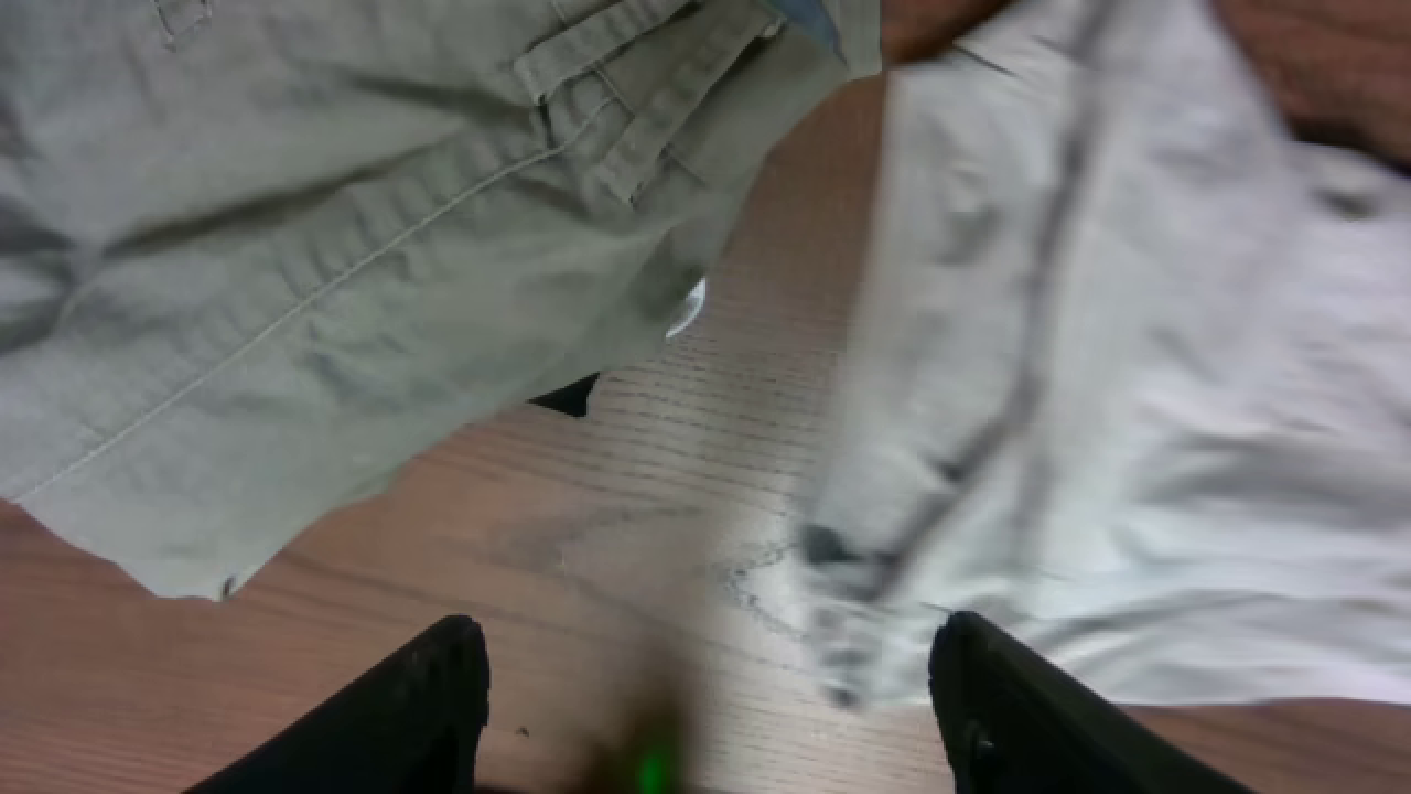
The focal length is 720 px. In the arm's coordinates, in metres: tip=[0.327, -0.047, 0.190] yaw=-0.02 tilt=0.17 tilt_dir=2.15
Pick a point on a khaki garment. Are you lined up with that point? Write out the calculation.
Khaki garment: at (369, 208)
Spot straight below the gripper: (759, 326)
Error right in the picture ≈ -0.081 m
Error up in the picture ≈ 0.052 m
Picture right, in the arm's axes = (cos(yaw), sin(yaw)) = (cos(-0.02), sin(-0.02)) = (1.000, -0.020)
Picture up, in the arm's axes = (-sin(yaw), cos(yaw)) = (0.020, 1.000)
Move = error right × picture right + error up × picture up = -0.081 × (1.000, -0.020) + 0.052 × (0.020, 1.000) = (-0.080, 0.054) m
Goal = tip + move = (0.327, -0.047) + (-0.080, 0.054) = (0.247, 0.007) m
Length of the move = √((-0.080)² + 0.054²) = 0.097 m
Lined up (within 0.02 m)? 0.097 ≥ 0.02, so no
